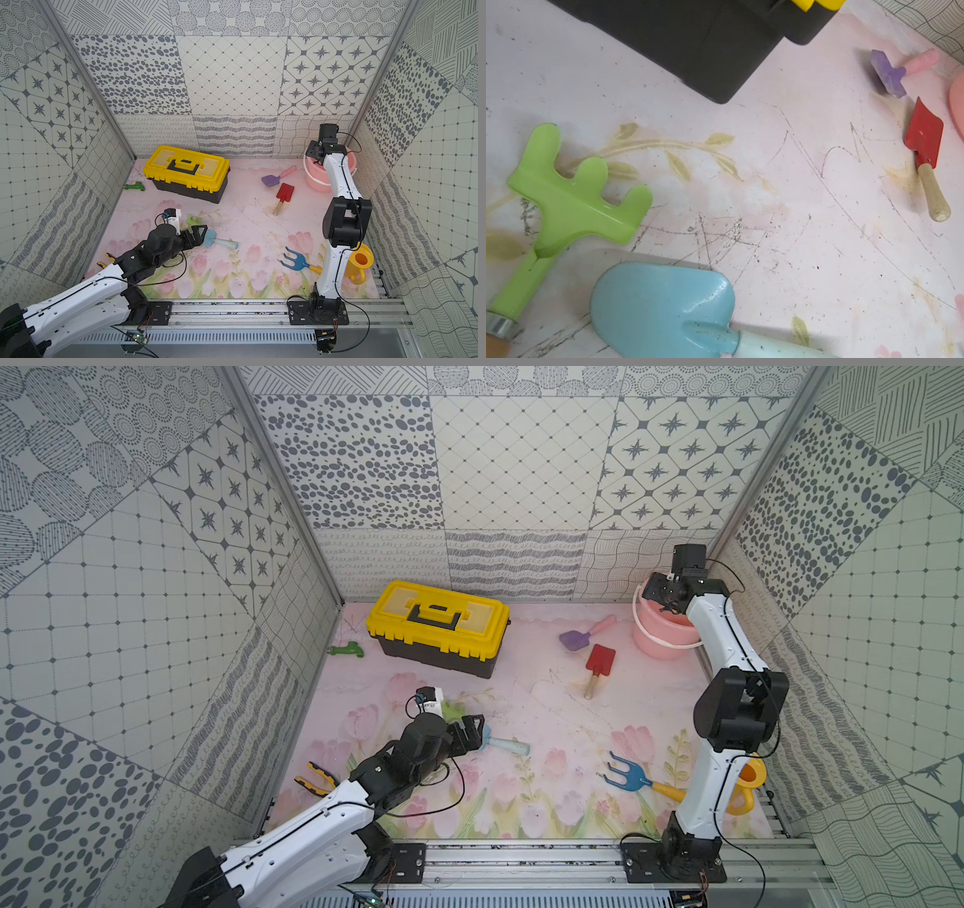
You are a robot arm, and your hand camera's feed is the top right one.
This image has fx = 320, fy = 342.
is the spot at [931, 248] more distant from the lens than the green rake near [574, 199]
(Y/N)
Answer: Y
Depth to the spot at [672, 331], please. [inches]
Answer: Somewhere near 8.0 inches.
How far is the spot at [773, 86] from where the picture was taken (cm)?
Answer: It's roughly 34.0 centimeters from the lens.
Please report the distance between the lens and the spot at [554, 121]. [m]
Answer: Estimated at 0.230 meters.
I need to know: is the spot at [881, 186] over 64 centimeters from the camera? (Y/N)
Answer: N
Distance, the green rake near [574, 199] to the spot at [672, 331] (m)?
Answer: My estimate is 0.095 meters.
